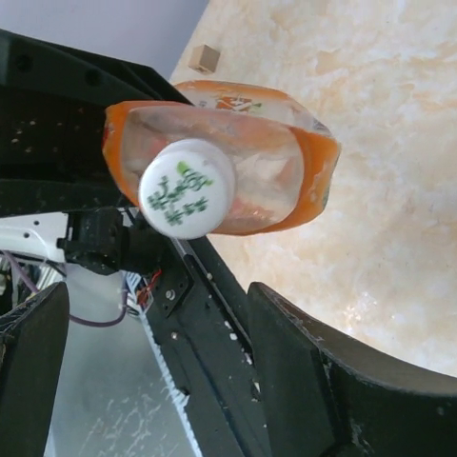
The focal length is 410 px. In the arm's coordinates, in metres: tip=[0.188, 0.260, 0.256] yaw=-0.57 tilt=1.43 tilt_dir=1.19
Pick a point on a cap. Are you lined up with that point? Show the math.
Cap: at (188, 185)
Where the gripper would land if lowered straight down: (449, 357)
Gap right in the picture ≈ 0.034 m (measured parallel to the ground, though from here the point appears left of the landing spot)
Gap up in the picture ≈ 0.021 m
Picture right, in the arm's axes = (cos(yaw), sin(yaw)) = (cos(-0.57), sin(-0.57)) = (0.842, -0.540)
Picture up, in the arm's axes = (-sin(yaw), cos(yaw)) = (0.540, 0.842)
Move = gap right × picture right + gap up × picture up = 0.034 × (0.842, -0.540) + 0.021 × (0.540, 0.842) = (0.040, -0.001) m
New position = tip + move = (0.188, 0.260) + (0.040, -0.001) = (0.228, 0.259) m
Distance to move = √(0.040² + (-0.001)²) = 0.040 m
Lined up (within 0.02 m)? 0.040 ≥ 0.02, so no
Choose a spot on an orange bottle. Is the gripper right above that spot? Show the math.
Orange bottle: at (221, 164)
Where the gripper would land if lowered straight down: (449, 357)
Gap right in the picture ≈ 0.042 m (measured parallel to the ground, though from here the point appears left of the landing spot)
Gap up in the picture ≈ 0.027 m
Picture right, in the arm's axes = (cos(yaw), sin(yaw)) = (cos(-0.57), sin(-0.57)) = (0.842, -0.540)
Picture up, in the arm's axes = (-sin(yaw), cos(yaw)) = (0.540, 0.842)
Move = gap right × picture right + gap up × picture up = 0.042 × (0.842, -0.540) + 0.027 × (0.540, 0.842) = (0.050, 0.000) m
New position = tip + move = (0.188, 0.260) + (0.050, 0.000) = (0.238, 0.260) m
Distance to move = √(0.050² + 0.000²) = 0.050 m
Lined up (within 0.02 m)? 0.050 ≥ 0.02, so no
